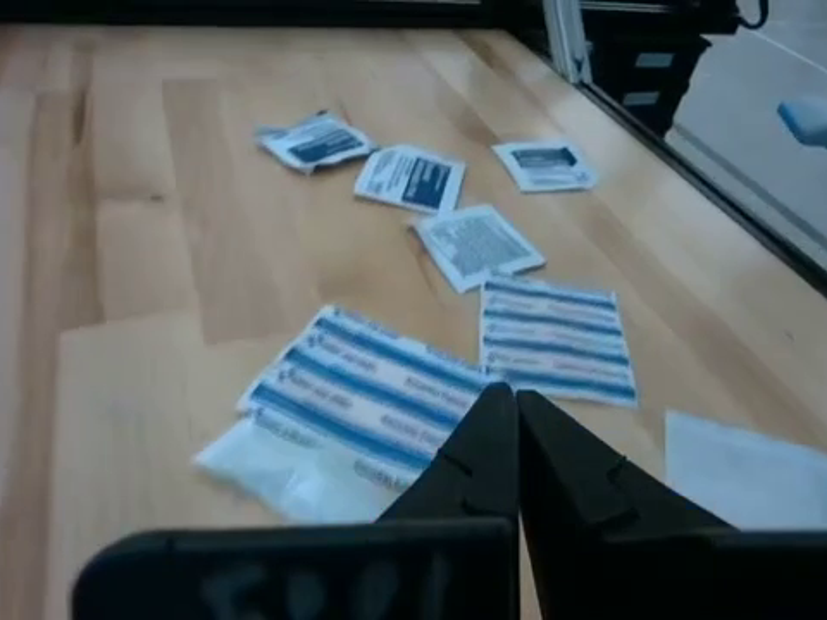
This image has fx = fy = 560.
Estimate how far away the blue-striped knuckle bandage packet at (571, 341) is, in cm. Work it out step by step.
Actual size ≈ 5.9 cm
Edges: (482, 329), (627, 349)
Size in the image = √((627 - 482)² + (349 - 329)²) = 146 px
Depth = focal length · actual size / size in the image = 560 · 5.9 / 146 = 22.6 cm
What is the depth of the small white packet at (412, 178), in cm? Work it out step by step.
Actual size ≈ 4.9 cm
Edges: (366, 166), (459, 190)
Size in the image = √((459 - 366)² + (190 - 166)²) = 96 px
Depth = focal length · actual size / size in the image = 560 · 4.9 / 96 = 28.6 cm
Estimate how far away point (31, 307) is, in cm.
19.2
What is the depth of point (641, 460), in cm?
18.7
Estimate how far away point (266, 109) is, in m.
0.315
